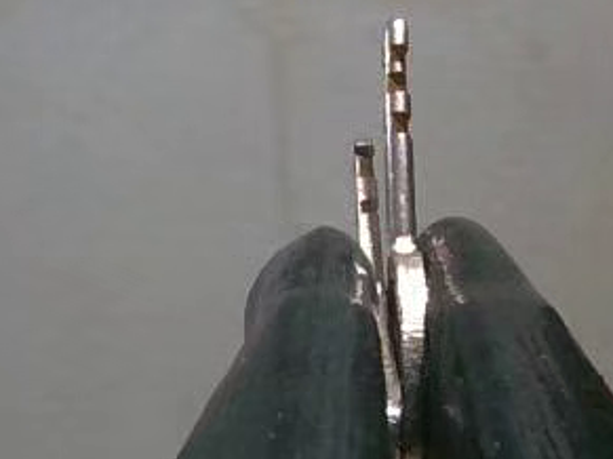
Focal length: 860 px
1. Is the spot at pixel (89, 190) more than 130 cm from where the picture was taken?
no
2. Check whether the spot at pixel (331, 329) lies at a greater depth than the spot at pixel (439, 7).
no
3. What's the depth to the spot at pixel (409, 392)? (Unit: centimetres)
It's roughly 7.9 cm from the lens.
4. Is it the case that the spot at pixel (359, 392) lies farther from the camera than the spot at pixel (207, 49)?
no
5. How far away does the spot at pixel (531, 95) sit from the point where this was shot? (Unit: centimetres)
It's 57.7 cm away.
